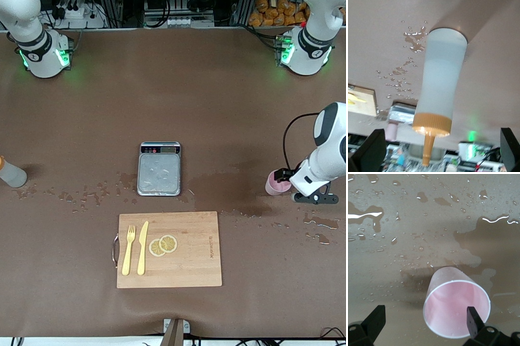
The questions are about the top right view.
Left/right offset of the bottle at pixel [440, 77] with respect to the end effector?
Around 10 millimeters to the left.

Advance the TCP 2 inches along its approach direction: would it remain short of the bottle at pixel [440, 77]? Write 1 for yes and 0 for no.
1

